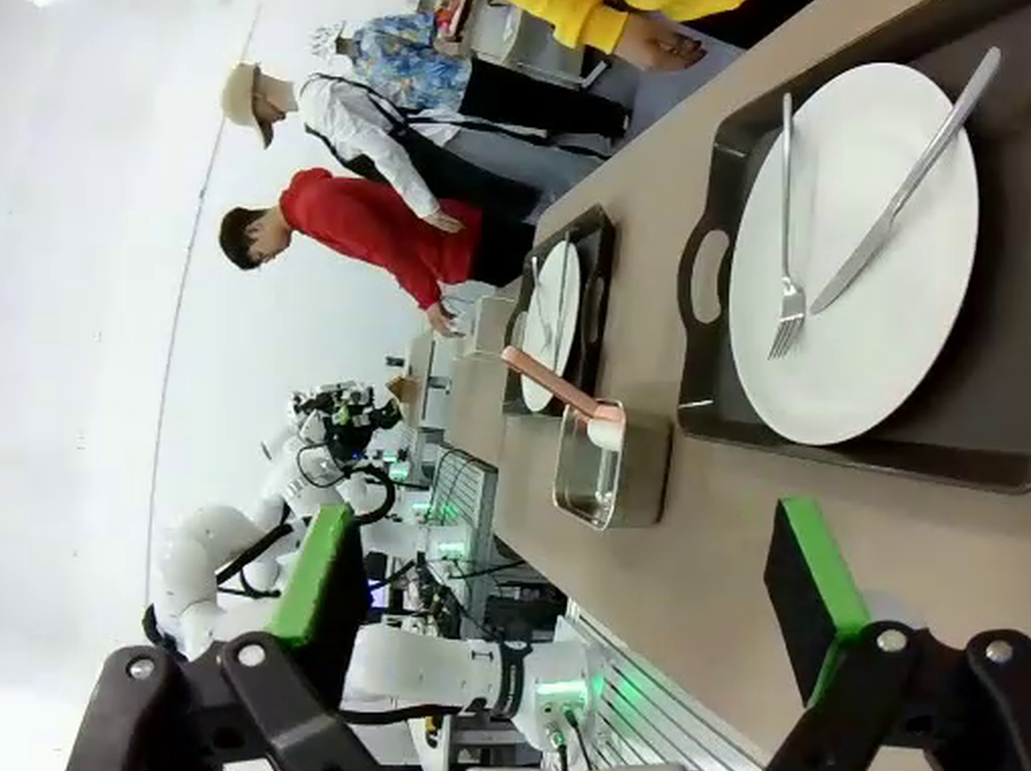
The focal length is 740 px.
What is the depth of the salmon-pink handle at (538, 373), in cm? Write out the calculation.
Physical size ≈ 11.2 cm
Opposite edges: (502, 349), (597, 412)
Size in the image = sqrt((597 - 502)^2 + (412 - 349)^2) = 114 px
Depth = focal length * physical size / size in the image = 740 * 11.2 / 114 = 72.7 cm
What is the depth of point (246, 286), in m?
3.95
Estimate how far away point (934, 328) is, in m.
0.37
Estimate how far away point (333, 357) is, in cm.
412.5
